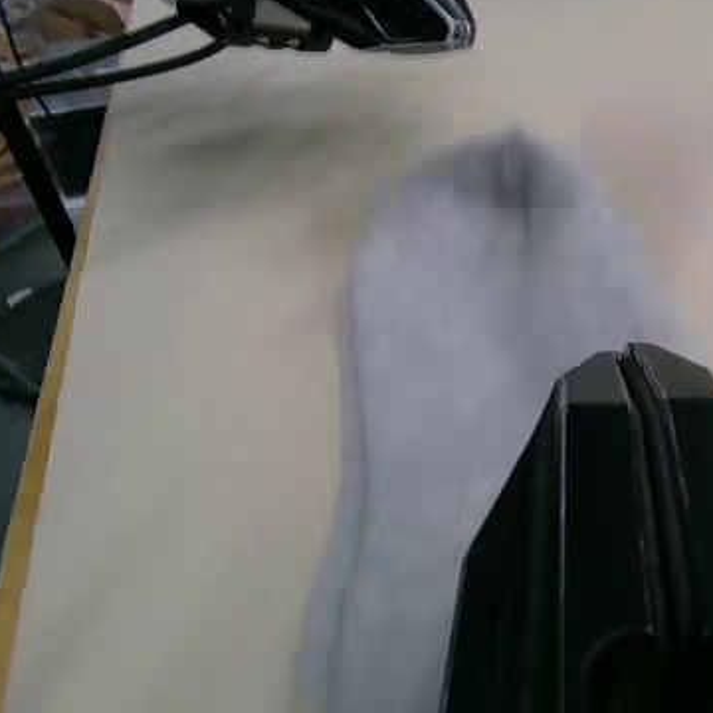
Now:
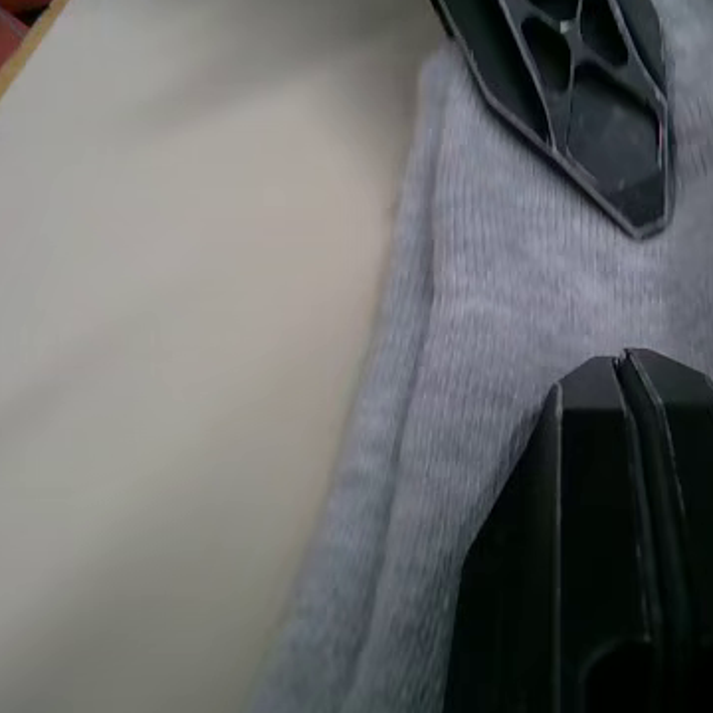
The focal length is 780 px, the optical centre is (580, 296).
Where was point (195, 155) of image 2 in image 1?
[230, 350]
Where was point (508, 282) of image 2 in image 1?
[437, 362]
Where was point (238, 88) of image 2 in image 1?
[242, 305]
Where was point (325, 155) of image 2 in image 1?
[311, 328]
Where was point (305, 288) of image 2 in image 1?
[325, 399]
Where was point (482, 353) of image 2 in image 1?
[432, 398]
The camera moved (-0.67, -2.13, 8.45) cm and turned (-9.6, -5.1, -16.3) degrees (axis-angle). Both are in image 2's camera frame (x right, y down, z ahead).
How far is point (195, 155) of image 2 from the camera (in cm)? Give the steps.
Same point in image 1: (230, 350)
Lens distortion: small
Corrected for the turn = (230, 350) rotated by (9.6, 5.1, 16.3) degrees = (323, 132)
Disparity in x = 323 − 195 = 128 px
Pixels from centre = 323 − 580 = -257 px
Depth = (focal length × move right − pixels from centre × move ahead) / disparity = (780 × (-0.67) − (-257) × 8.45) / 128 = (-522.6 − (-2171.65)) / 128 = 1649.05 / 128 = 12.9 cm
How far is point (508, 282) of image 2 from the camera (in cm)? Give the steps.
Same point in image 1: (437, 362)
Lens distortion: small
Corrected for the turn = (437, 362) rotated by (9.6, 5.1, 16.3) degrees = (512, 200)
Disparity in y = 200 − 282 = -82 px
Pixels from centre = 200 − 296 = -96 px
Depth = (focal length × move down − pixels from centre × move ahead) / disparity = (780 × (-2.13) − (-96) × 8.45) / (-82) = (-1661.4 − (-811.2)) / (-82) = -850.2 / (-82) = 10.4 cm
